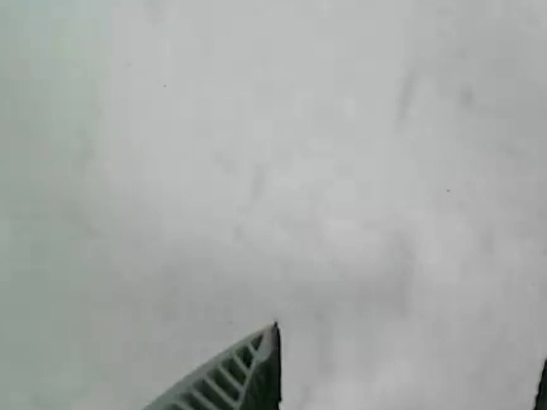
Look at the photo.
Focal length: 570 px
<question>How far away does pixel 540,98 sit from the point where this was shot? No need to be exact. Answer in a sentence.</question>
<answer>From the lens, pixel 540,98 is about 15 centimetres away.</answer>
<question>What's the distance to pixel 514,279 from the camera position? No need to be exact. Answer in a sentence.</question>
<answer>Seen from the camera, pixel 514,279 lies at a depth of 15 centimetres.</answer>
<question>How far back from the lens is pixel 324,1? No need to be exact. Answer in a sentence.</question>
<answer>As far as I can tell, pixel 324,1 is 17 centimetres from the camera.</answer>
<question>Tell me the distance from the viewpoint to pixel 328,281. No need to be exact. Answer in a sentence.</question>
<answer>The photo places pixel 328,281 at a depth of 15 centimetres.</answer>
